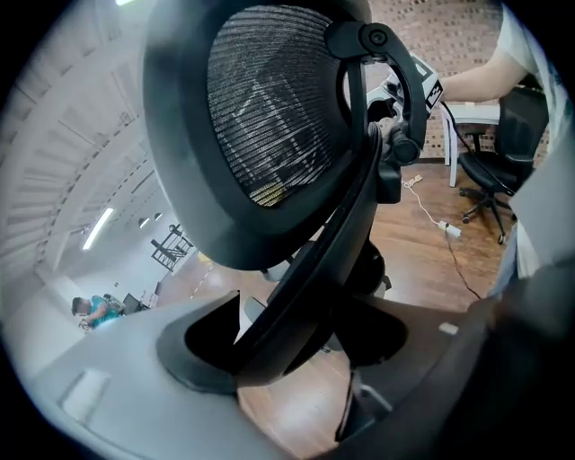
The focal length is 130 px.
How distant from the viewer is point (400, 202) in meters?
1.242

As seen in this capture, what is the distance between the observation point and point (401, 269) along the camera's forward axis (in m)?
0.855

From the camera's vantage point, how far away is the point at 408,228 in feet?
3.336

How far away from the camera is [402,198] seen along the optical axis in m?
1.253

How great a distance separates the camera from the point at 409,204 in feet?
3.791
